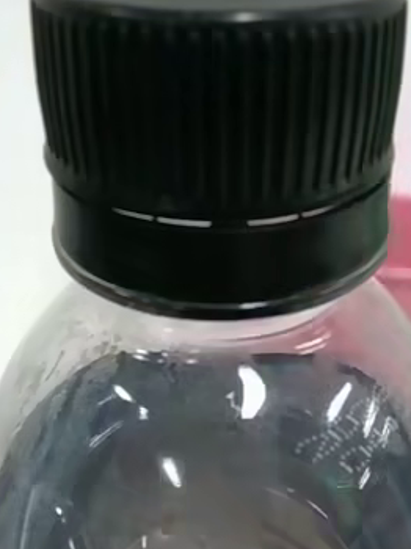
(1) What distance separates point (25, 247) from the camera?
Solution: Depth: 44 cm.
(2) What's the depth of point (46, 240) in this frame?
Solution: Roughly 44 cm from the viewpoint.
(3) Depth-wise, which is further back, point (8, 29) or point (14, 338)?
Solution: Looks like point (14, 338).
